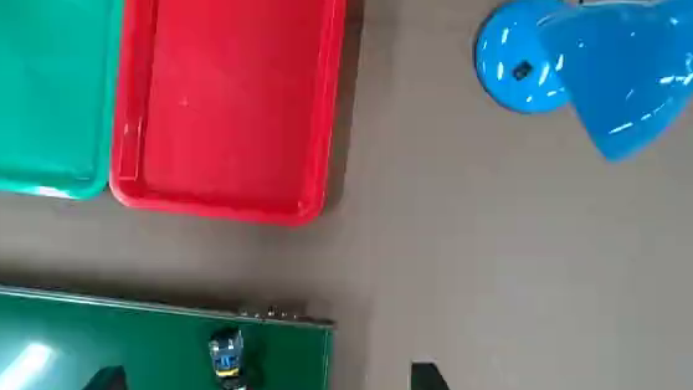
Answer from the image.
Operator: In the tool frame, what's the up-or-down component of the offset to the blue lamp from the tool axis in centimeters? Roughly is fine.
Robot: Up by 12 cm.
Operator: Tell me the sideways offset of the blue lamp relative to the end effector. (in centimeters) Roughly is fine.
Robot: Right by 20 cm.
